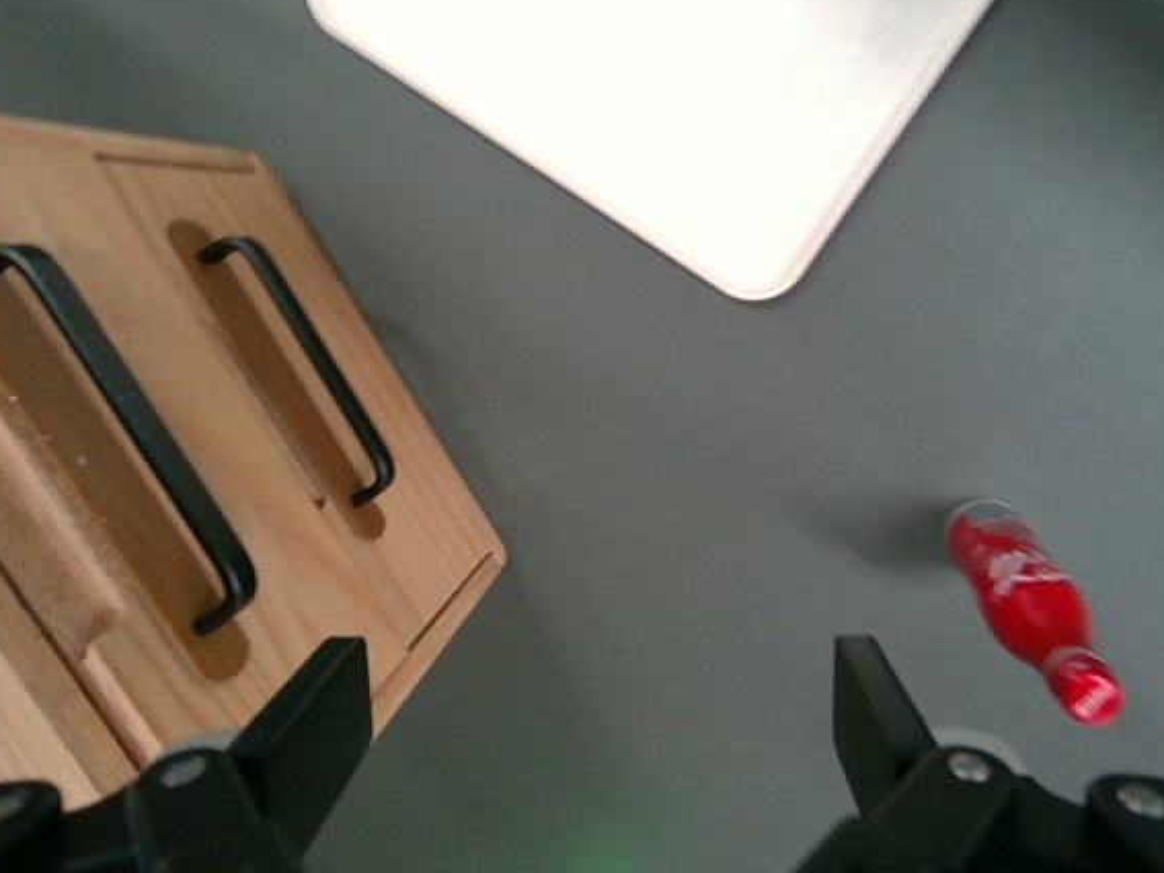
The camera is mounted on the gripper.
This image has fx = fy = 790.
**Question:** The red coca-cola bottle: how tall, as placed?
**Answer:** about 0.187 m

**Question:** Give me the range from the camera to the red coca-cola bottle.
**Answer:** about 0.418 m

